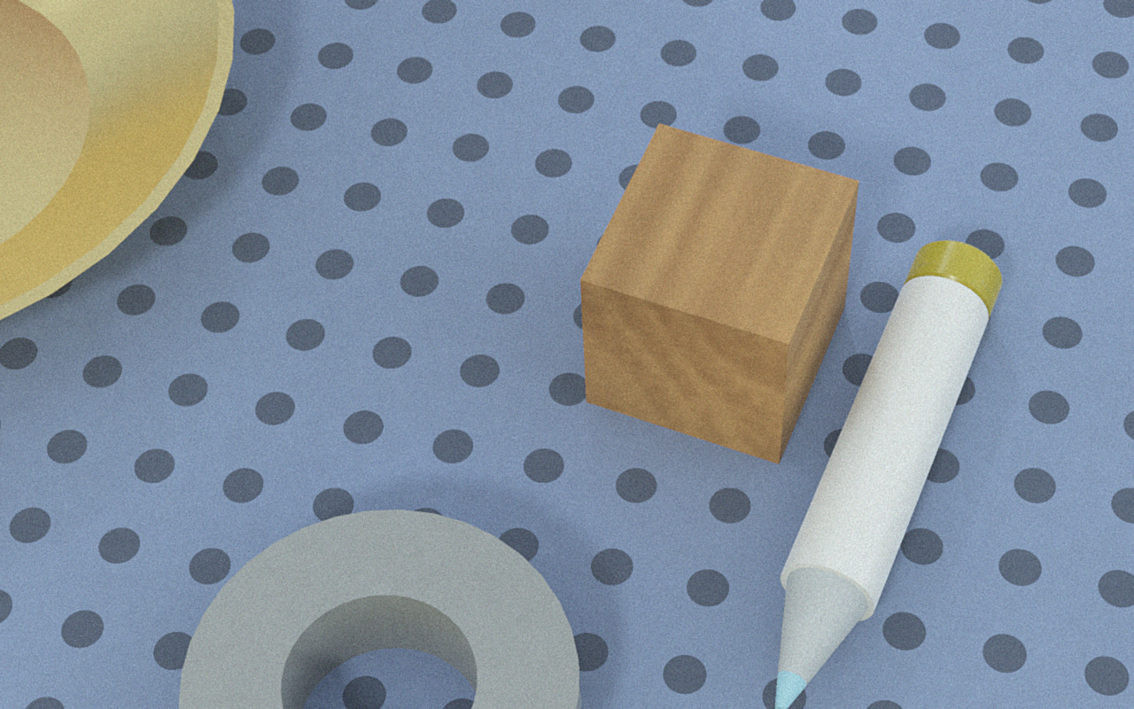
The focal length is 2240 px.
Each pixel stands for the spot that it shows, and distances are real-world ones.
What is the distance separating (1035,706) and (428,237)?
0.15 m

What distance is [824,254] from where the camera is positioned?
1.268 feet

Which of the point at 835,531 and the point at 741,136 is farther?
the point at 741,136

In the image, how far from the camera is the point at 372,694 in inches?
15.09

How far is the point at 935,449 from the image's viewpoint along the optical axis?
39.6 centimetres

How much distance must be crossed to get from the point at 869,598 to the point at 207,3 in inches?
7.07

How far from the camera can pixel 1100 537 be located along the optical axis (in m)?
0.40

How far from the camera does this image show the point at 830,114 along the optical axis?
455mm

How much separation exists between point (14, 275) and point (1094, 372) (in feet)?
0.66

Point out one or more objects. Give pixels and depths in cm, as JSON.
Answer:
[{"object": "block", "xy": [717, 291], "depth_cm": 38.3}]

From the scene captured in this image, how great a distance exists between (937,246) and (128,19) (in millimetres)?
173

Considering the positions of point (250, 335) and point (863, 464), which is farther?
point (250, 335)

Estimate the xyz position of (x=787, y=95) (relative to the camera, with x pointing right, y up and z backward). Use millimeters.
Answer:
(45, 53, -458)

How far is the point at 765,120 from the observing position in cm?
45.4

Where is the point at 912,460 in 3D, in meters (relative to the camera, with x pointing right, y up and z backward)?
(0.060, -0.018, -0.389)

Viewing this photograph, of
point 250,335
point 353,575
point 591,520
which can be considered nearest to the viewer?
point 353,575

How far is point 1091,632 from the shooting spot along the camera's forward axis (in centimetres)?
38.5

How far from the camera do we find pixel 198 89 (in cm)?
43.5
